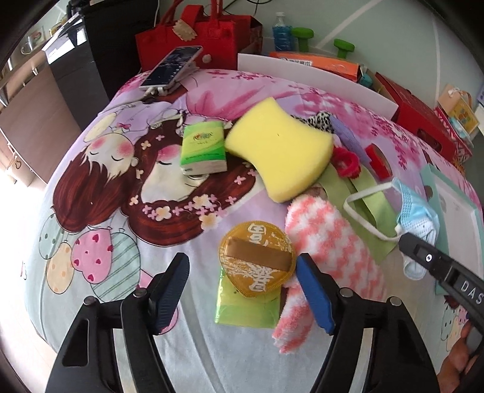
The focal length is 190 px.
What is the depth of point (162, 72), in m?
0.272
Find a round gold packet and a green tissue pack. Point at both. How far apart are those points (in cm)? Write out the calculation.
Round gold packet: at (256, 254), depth ≈ 11.7 cm
Green tissue pack: at (202, 144), depth ≈ 18.6 cm
Difference across the image ≈ 11.0 cm
Depth difference = 18.6 − 11.7 = 6.9 cm
Straight-line distance = √(difference across the image² + depth difference²) = √(11.0² + 6.9²) = 13.0 cm
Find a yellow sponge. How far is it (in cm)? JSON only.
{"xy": [289, 153], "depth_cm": 15.0}
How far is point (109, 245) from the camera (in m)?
0.154
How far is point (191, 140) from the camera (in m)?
0.190
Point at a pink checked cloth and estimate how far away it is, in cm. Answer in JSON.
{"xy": [316, 229], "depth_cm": 13.0}
